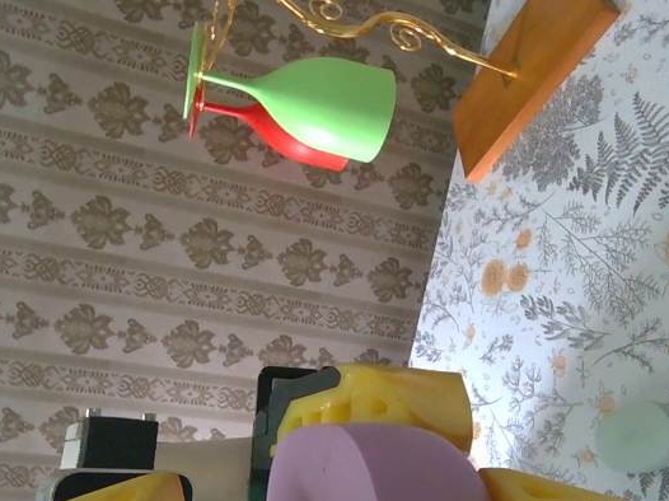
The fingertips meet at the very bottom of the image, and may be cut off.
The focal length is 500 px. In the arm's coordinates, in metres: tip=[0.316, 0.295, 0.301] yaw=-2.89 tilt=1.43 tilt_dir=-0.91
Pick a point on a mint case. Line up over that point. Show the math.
Mint case: pixel (641, 436)
Going straight down, the gripper lands at: (329, 493)
Error right in the image ≈ -0.123 m, ignoring height (the point only appears right of the landing spot because of the viewpoint)
Error up in the image ≈ 0.102 m
Image right, in the arm's axes = (cos(yaw), sin(yaw)) = (cos(-2.89), sin(-2.89)) = (-0.969, -0.249)
Image up, in the arm's axes = (-sin(yaw), cos(yaw)) = (0.249, -0.969)
Move = error right * image right + error up * image up = -0.123 * (-0.969, -0.249) + 0.102 * (0.249, -0.969) = (0.145, -0.068) m
Target = tip + move = (0.316, 0.295) + (0.145, -0.068) = (0.461, 0.227) m
Distance to move = sqrt(0.145^2 + (-0.068)^2) = 0.160 m
Already lined up (within 0.02 m)? 0.160 >= 0.02, so no
